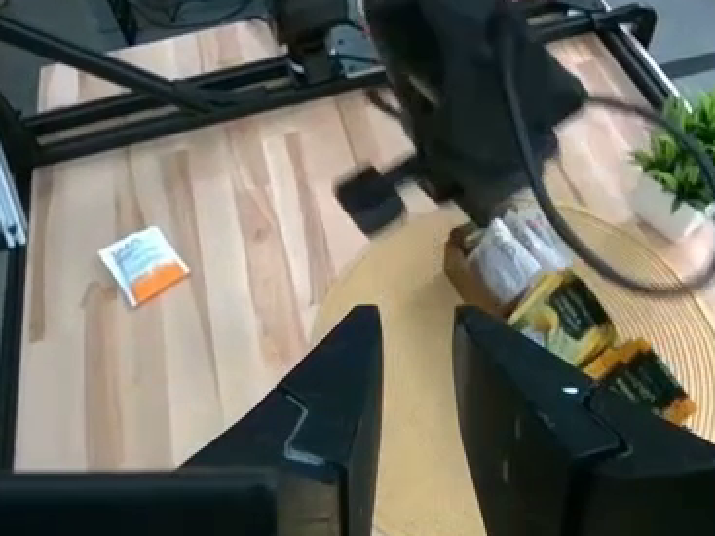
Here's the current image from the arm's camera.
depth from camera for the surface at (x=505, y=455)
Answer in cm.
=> 8.6cm.
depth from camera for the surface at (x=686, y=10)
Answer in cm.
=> 204.4cm.
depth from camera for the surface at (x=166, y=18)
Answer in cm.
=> 186.2cm.
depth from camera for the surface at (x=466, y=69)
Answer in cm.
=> 30.9cm.
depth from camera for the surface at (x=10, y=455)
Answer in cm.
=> 57.3cm.
